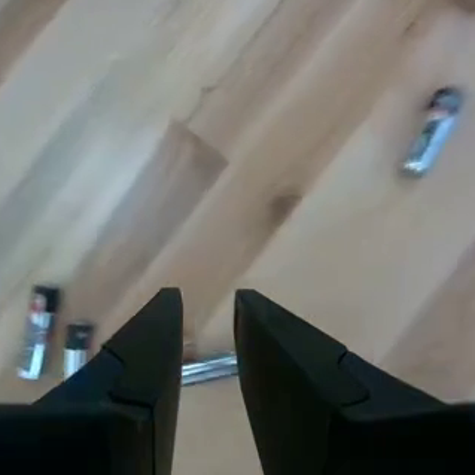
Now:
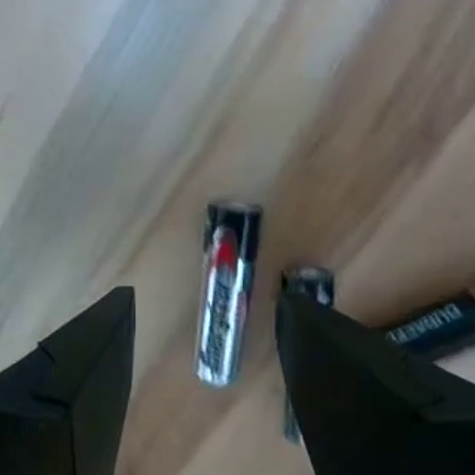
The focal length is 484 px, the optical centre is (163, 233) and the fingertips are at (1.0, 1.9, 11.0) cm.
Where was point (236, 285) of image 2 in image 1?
[42, 326]
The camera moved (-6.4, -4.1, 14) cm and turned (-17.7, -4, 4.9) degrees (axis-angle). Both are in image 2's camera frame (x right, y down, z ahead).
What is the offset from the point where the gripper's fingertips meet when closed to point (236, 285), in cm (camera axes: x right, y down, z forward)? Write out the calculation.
Match in image 1: (42, 326)
Lens distortion: small
Corrected for the turn = (42, 326) rotated by (17.7, 4, -4.9) degrees = (81, 183)
Shift in x = 81 − 236 = -155 px
Pixels from centre = 81 − 163 = -82 px
Depth = (focal length × move right − pixels from centre × move ahead) ÷ shift = (484 × (-6.4) − (-82) × 14) ÷ (-155) = (-3097.6 − (-1148)) ÷ (-155) = -1949.6 ÷ (-155) = 12.6 cm
Right of the camera = (x − centre x) × depth ÷ focal length = (236 − 163) × 12.6 ÷ 484 = 1.9 cm
Down from the camera = (y − centre y) × depth ÷ focal length = (285 − 233) × 12.6 ÷ 484 = 1.4 cm
From the fingertips = (right, down, depth) − fingertips = (1.9, 1.4, 12.6) − (1.0, 1.9, 11.0) = (0.9, -0.5, 1.6) cm
Between the fingers? no
